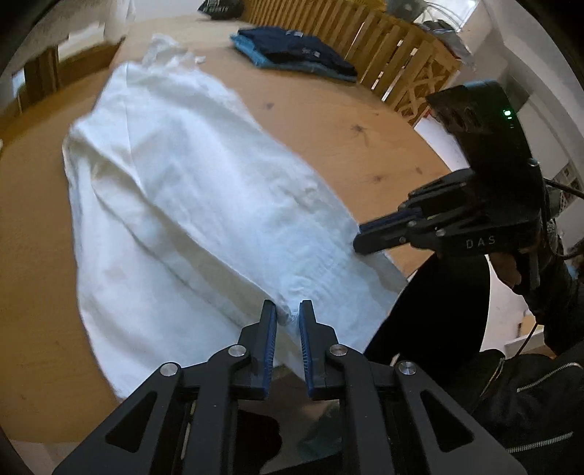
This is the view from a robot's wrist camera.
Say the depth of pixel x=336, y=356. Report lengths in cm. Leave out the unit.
7.7
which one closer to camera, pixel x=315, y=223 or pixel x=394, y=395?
pixel x=394, y=395
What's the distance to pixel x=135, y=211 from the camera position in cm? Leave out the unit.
16.9
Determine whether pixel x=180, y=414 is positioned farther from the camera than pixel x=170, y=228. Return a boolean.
False
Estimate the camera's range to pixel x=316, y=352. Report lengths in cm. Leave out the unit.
8.3
